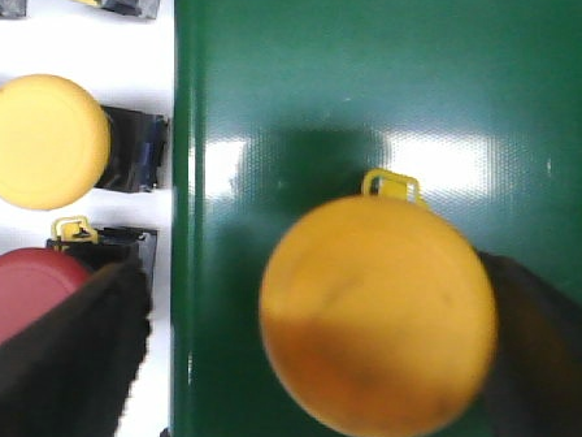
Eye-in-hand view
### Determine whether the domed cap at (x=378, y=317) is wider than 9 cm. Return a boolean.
false

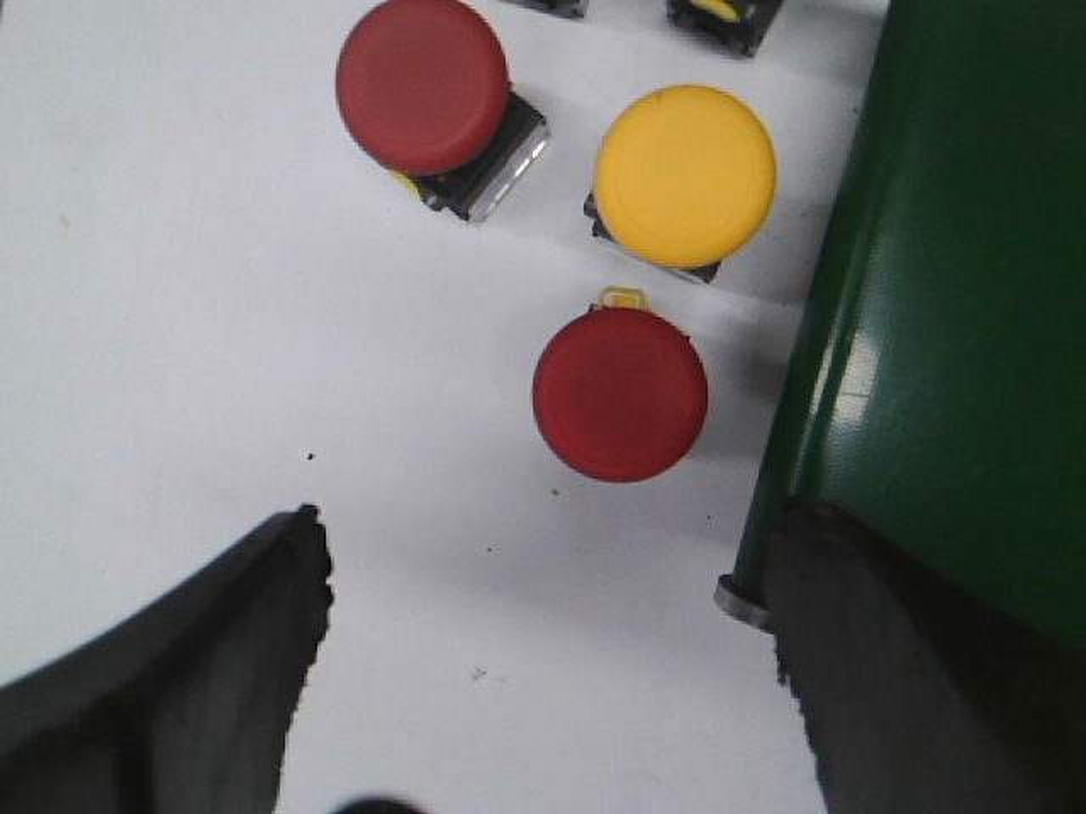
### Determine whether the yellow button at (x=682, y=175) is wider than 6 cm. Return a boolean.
false

